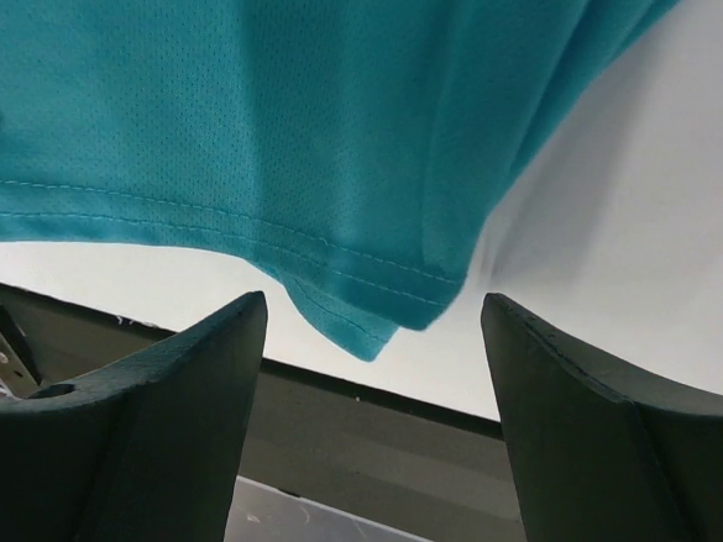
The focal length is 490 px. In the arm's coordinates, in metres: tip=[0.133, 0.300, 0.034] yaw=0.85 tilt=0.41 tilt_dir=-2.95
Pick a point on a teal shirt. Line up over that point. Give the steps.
Teal shirt: pixel (318, 115)
Going straight down, the gripper lands at: (373, 303)
Offset right in the image ≈ -0.015 m
Offset up in the image ≈ 0.057 m
Image right, in the arm's axes = (cos(yaw), sin(yaw)) = (cos(0.85), sin(0.85)) = (0.660, 0.751)
Image up, in the arm's axes = (-sin(yaw), cos(yaw)) = (-0.751, 0.660)
Move = offset right * image right + offset up * image up = -0.015 * (0.660, 0.751) + 0.057 * (-0.751, 0.660) = (-0.053, 0.026) m
New position = tip + move = (0.133, 0.300) + (-0.053, 0.026) = (0.080, 0.326) m
Length of the move = sqrt((-0.053)^2 + 0.026^2) = 0.059 m
Lined up to begin with (within 0.02 m)? 0.059 >= 0.02, so no
